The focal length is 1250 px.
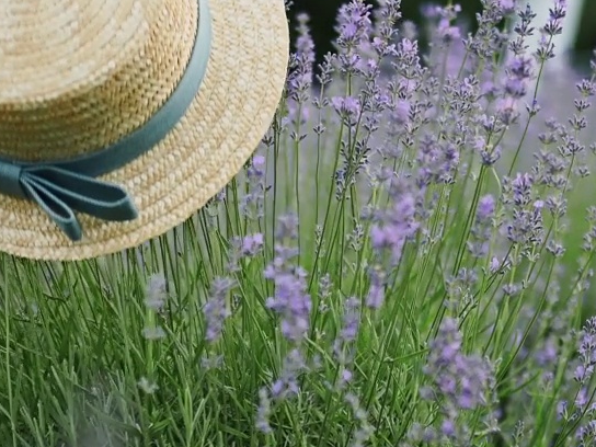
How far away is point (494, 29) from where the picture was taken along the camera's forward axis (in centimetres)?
228

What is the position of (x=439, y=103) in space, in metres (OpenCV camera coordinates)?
(0.28, -0.24, 2.50)

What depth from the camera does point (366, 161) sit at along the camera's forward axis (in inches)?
88.0

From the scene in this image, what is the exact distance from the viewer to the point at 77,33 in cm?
189

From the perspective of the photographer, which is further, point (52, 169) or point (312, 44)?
point (312, 44)

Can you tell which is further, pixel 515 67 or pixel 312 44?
pixel 312 44

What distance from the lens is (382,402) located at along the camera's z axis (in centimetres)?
192

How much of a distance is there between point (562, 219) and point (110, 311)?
1282 millimetres

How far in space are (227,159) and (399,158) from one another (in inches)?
14.8

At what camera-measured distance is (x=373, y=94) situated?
2268mm

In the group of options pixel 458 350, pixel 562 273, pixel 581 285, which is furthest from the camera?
pixel 562 273

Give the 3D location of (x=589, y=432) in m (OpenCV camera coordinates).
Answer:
(0.46, 0.33, 1.95)

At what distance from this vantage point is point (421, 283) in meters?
2.14

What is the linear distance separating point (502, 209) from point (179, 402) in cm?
65

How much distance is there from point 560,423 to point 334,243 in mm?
760

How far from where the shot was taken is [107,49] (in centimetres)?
186

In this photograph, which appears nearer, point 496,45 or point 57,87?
point 57,87

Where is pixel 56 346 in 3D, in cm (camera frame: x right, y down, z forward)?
(-37, 19, 192)

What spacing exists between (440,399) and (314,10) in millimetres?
13072

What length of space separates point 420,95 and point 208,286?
732 millimetres

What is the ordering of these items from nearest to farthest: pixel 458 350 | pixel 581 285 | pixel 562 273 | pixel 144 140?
pixel 458 350, pixel 144 140, pixel 581 285, pixel 562 273

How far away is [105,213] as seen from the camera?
1.89 metres

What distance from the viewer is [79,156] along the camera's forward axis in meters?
1.94
